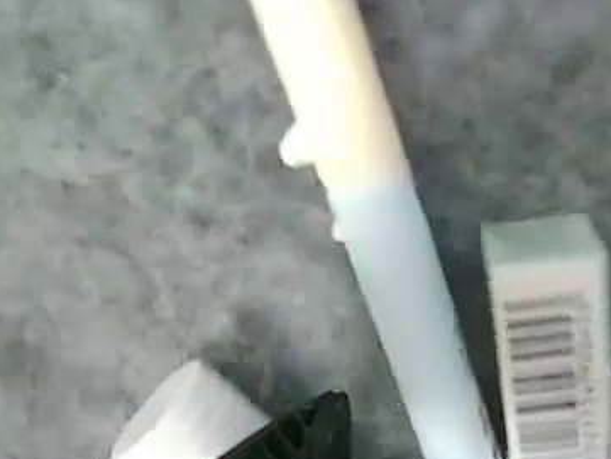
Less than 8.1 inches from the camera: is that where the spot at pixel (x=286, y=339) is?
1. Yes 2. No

1. Yes

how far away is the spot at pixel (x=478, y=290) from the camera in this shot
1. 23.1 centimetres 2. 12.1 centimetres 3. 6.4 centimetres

2. 12.1 centimetres

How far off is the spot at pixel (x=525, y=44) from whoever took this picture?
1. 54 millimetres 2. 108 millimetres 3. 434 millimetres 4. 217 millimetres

2. 108 millimetres

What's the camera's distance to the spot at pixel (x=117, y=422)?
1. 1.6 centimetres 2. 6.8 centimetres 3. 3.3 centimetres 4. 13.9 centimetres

4. 13.9 centimetres

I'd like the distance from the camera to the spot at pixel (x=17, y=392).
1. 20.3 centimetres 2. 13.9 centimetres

2. 13.9 centimetres

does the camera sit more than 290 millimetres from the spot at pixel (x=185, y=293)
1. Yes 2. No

2. No

